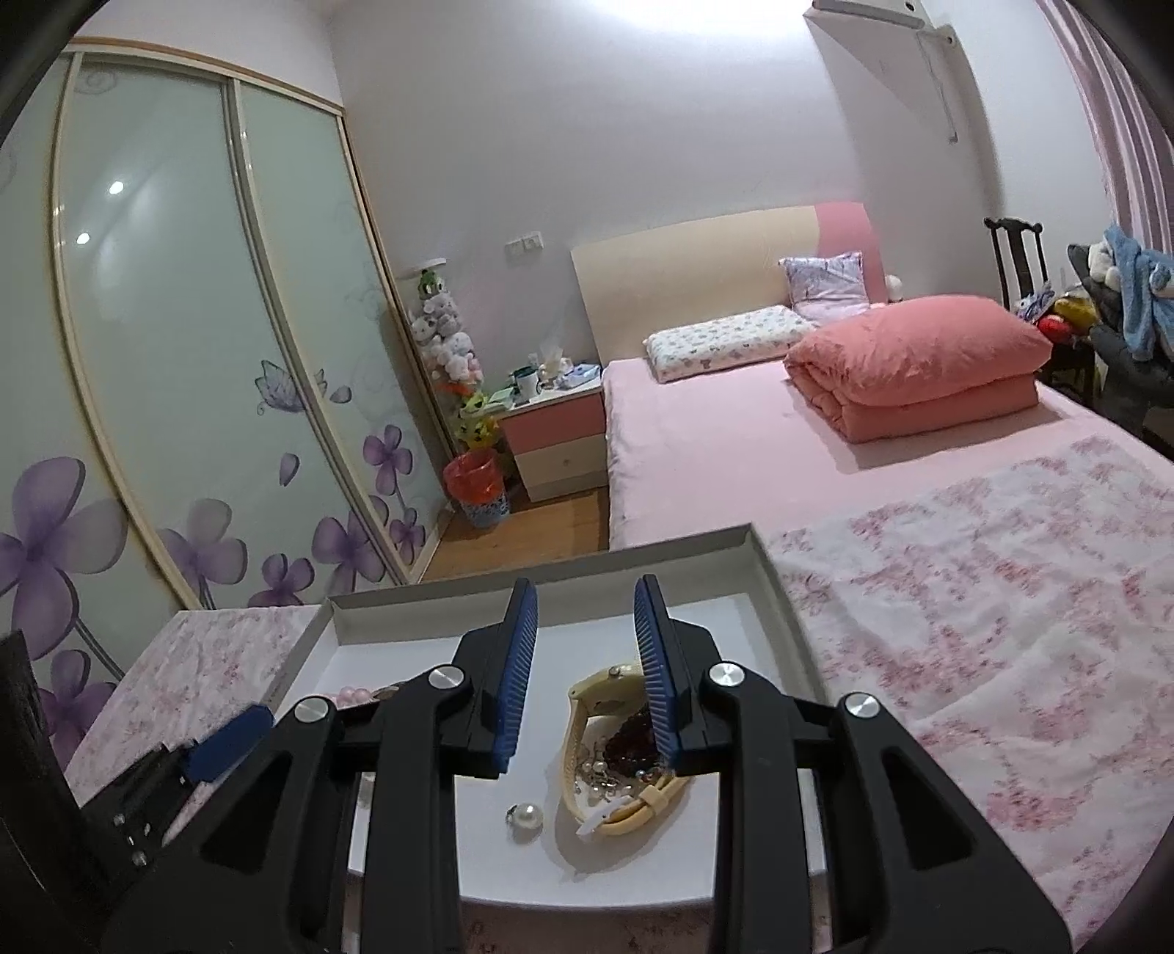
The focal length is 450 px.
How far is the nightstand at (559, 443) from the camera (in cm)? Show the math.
Physical size ≈ 45.5 cm
Endpoints: (546, 391), (571, 492)
Size in pixels = √((571 - 546)² + (492 - 391)²) = 104 px
Distance = focal length · physical size / size in pixels = 450 · 45.5 / 104 = 196.9 cm
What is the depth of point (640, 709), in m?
0.18
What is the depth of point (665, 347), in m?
1.68
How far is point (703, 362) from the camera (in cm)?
156.1
